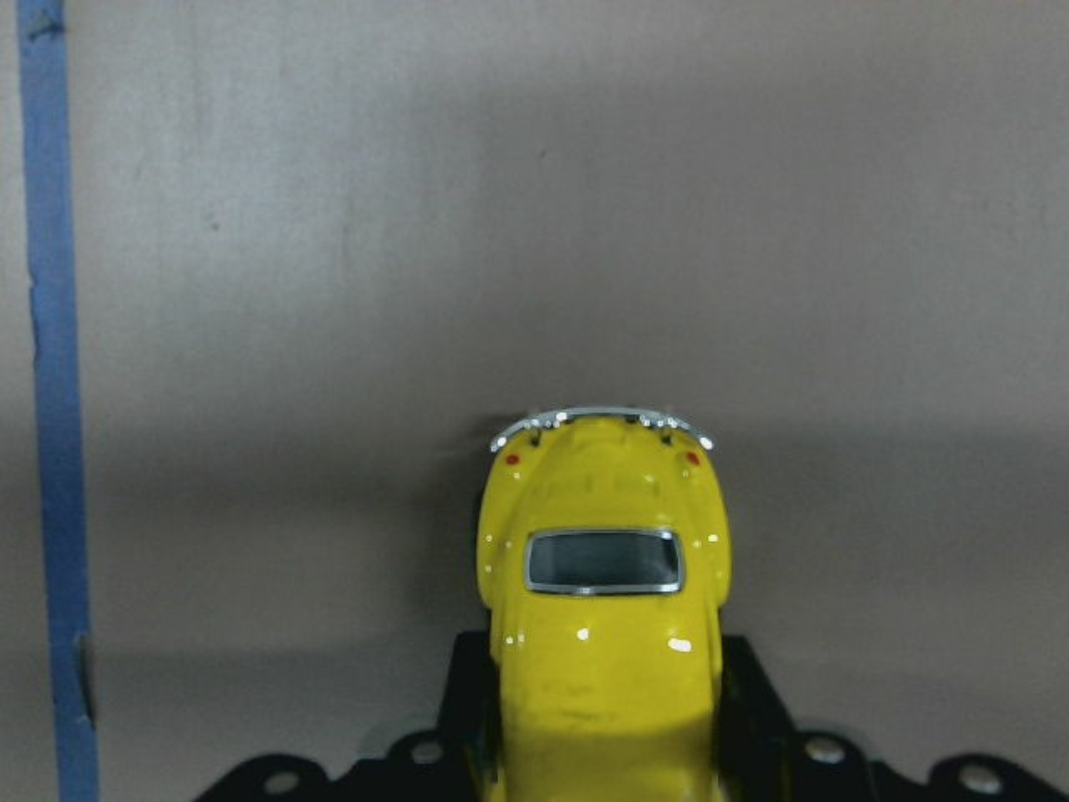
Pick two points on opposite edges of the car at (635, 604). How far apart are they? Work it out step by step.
Actual size ~ 4.2 cm
Edges: (485, 604), (722, 604)
Size in the image = 722 - 485 = 237 px
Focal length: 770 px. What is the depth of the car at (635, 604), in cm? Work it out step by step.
Depth = focal length * actual size / size in the image = 770 * 4.2 / 237 = 13.6 cm
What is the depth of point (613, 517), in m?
0.13
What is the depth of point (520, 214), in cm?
15.5
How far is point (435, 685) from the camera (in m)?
0.17
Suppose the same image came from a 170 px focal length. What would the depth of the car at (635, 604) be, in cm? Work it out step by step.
Depth = focal length * actual size / size in the image = 170 * 4.2 / 237 = 3.0 cm
